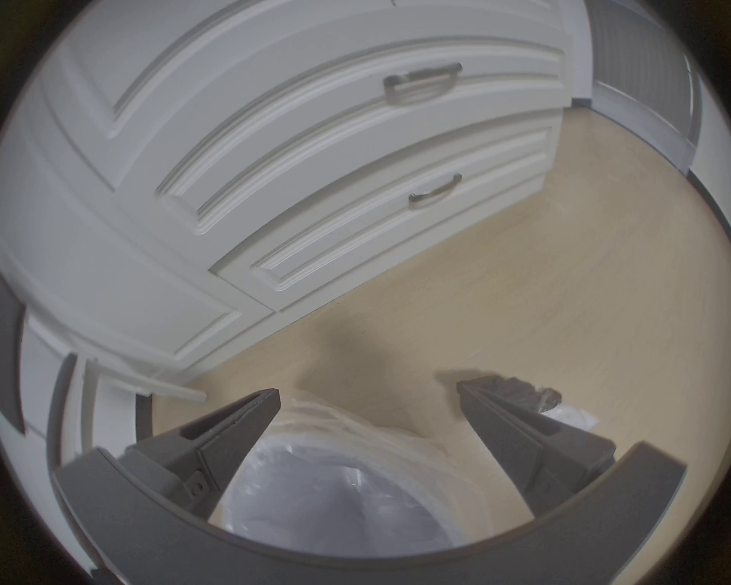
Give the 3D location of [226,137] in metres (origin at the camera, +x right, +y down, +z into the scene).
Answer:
(-0.149, -0.167, 0.148)

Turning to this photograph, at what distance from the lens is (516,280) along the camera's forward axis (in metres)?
0.347

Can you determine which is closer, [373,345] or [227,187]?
[227,187]

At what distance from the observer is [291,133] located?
0.173 metres

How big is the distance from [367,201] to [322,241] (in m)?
0.099

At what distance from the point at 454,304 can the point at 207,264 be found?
44.8 cm

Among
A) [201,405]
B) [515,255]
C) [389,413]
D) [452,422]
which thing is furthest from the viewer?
[201,405]

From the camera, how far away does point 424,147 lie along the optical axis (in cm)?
24.5

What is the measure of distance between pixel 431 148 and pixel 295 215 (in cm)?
23.0

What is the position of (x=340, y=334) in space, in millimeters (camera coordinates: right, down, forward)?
(-55, 93, 430)

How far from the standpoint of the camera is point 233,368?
0.492 m

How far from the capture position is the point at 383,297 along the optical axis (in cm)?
43.8

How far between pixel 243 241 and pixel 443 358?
0.388 meters

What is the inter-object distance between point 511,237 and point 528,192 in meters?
0.173

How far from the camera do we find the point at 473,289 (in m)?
0.374

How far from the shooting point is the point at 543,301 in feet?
1.004

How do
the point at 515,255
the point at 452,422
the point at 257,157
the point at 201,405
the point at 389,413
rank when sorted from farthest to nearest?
1. the point at 201,405
2. the point at 515,255
3. the point at 389,413
4. the point at 452,422
5. the point at 257,157

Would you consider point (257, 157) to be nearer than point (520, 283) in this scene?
Yes

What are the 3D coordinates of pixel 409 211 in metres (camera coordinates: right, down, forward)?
(0.080, -0.149, 0.339)

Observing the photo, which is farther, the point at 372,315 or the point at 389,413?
the point at 372,315

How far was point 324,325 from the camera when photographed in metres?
0.456

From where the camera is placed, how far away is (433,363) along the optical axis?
13.29 inches

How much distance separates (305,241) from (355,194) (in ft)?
0.364
